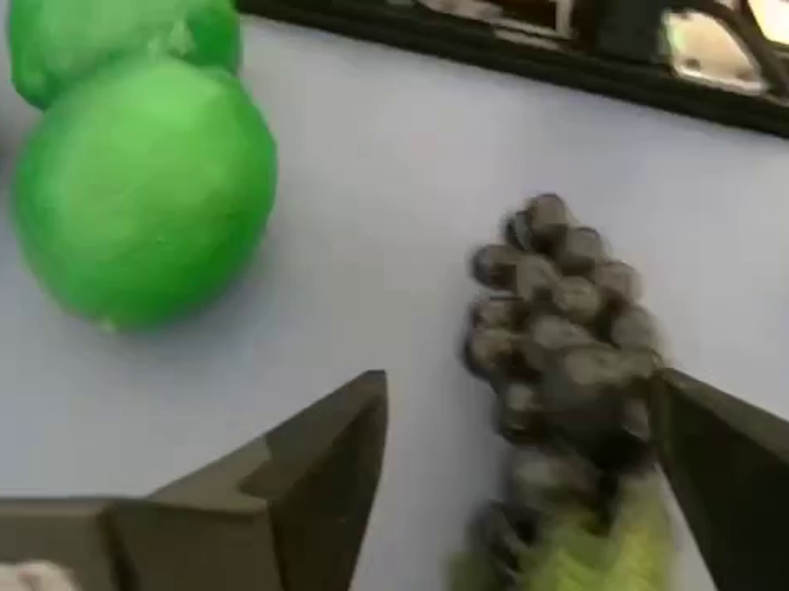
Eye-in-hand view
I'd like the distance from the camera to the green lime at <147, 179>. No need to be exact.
roughly 13 cm

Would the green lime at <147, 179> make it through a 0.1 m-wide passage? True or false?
true

